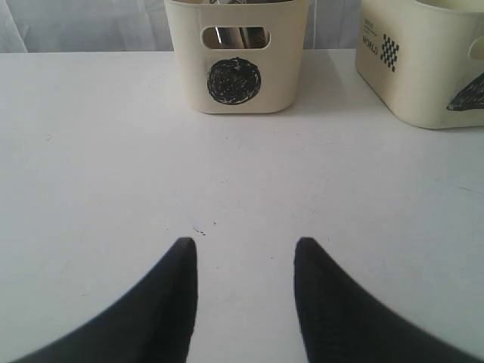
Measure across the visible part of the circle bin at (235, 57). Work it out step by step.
True size ≈ 15.6 cm
Edges: (176, 57), (302, 57)
Apparent size = 302 - 176 = 126 px
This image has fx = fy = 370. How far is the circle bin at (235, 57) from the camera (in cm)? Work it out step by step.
Distance from the camera = focal length * true size / apparent size = 370 * 15.6 / 126 = 45.8 cm
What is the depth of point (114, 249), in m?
0.32
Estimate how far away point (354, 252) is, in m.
0.31
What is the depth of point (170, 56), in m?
0.67
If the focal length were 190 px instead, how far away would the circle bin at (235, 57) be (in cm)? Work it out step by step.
Distance from the camera = focal length * true size / apparent size = 190 * 15.6 / 126 = 23.5 cm
